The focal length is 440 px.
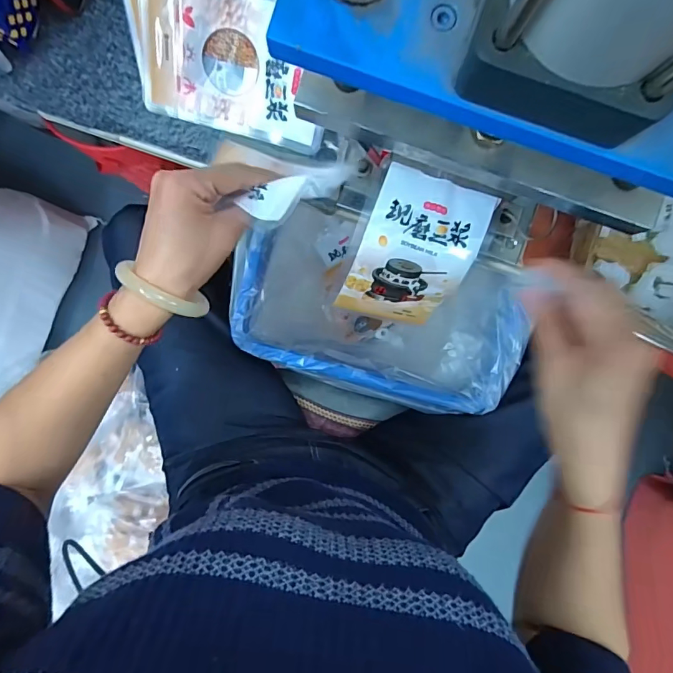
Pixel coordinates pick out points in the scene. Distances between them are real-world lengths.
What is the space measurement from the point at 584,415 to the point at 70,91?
0.507 meters

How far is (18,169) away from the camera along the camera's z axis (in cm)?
107.1

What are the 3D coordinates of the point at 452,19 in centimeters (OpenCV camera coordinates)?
(4.9, -13.4, 18.7)

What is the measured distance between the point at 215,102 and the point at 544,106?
326mm

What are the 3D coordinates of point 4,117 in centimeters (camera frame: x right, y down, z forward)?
(-77.2, -50.8, 102.3)

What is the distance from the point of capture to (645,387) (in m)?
0.281

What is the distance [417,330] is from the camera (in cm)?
70.3

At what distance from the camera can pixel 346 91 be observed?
26.9 cm

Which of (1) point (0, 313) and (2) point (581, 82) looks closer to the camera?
(2) point (581, 82)

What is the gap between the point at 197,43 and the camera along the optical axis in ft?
1.244

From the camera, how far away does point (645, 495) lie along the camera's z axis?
1.055 metres

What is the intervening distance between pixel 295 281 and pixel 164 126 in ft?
1.094

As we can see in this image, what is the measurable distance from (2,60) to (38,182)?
0.829m

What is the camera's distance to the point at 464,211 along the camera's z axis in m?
0.364

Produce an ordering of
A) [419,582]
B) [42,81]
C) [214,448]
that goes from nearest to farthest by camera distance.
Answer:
1. [419,582]
2. [42,81]
3. [214,448]

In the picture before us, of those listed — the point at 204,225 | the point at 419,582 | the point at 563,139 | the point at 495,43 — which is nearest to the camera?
the point at 495,43

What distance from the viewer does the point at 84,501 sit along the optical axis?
3.063ft

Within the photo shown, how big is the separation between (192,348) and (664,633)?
3.632 ft

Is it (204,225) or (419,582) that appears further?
(204,225)

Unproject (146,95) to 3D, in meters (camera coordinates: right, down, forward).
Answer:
(-0.175, -0.222, 0.405)

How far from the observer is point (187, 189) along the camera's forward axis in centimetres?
29.6

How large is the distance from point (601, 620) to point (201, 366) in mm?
488

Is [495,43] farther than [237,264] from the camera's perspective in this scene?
No
